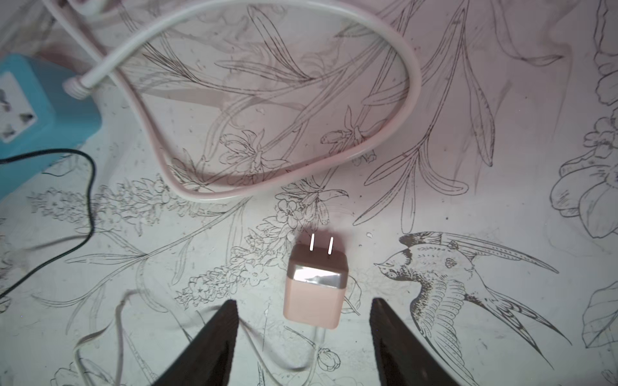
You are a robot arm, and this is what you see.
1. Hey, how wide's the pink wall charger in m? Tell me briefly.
It's about 0.041m across.
